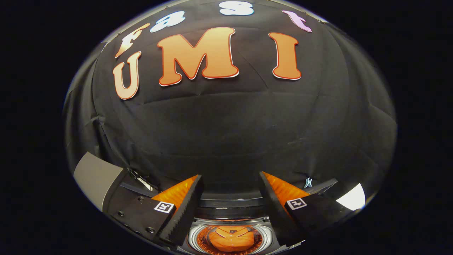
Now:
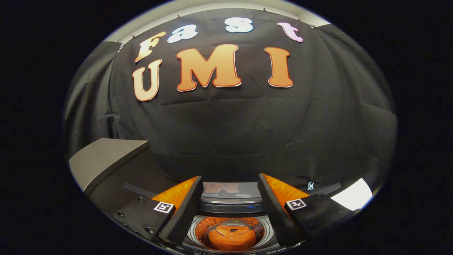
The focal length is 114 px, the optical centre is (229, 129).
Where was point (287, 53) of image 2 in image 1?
[295, 41]
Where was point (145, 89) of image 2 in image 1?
[125, 86]
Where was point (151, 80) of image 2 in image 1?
[130, 76]
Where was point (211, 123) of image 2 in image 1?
[202, 122]
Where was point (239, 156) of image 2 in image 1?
[235, 156]
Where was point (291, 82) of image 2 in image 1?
[299, 74]
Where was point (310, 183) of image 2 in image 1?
[309, 180]
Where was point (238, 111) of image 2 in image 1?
[234, 108]
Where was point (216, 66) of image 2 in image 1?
[205, 53]
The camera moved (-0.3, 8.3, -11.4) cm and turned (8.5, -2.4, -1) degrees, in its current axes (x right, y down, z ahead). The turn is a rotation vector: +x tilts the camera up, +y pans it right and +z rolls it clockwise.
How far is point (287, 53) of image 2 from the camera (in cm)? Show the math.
Match in image 1: (295, 41)
Lens distortion: too large to triangulate
Depth by eye: about 51.5 cm
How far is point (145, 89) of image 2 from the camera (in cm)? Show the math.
Match in image 1: (125, 86)
Lens distortion: too large to triangulate
Depth by eye: about 61.3 cm
